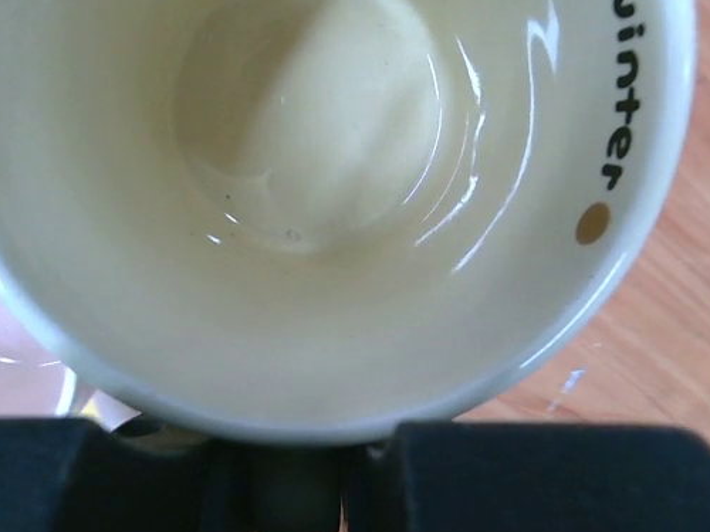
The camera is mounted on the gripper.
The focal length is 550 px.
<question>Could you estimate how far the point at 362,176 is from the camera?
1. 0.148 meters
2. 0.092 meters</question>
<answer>1</answer>
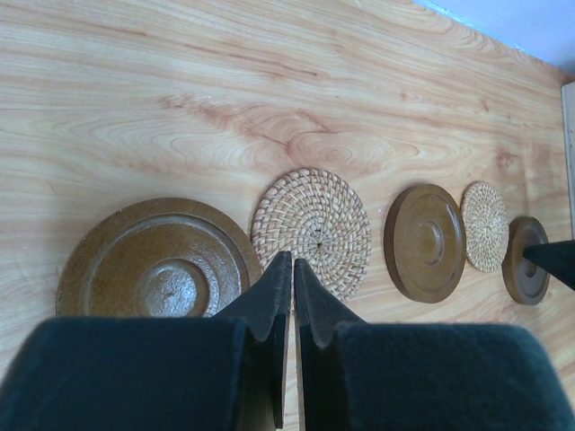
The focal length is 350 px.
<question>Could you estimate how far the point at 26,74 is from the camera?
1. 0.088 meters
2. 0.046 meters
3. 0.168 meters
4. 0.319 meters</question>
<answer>3</answer>
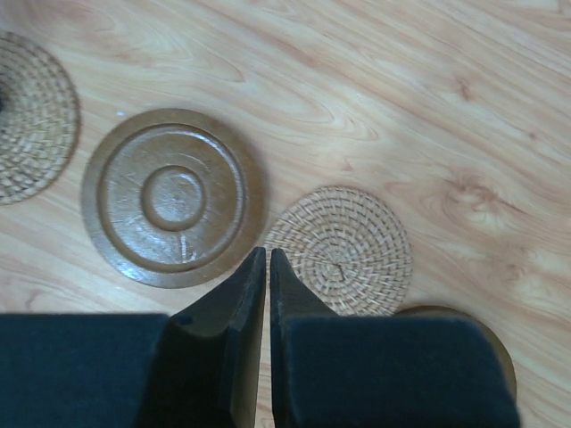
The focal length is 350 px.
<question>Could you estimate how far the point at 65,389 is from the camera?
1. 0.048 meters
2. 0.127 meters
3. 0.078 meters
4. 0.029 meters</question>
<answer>4</answer>
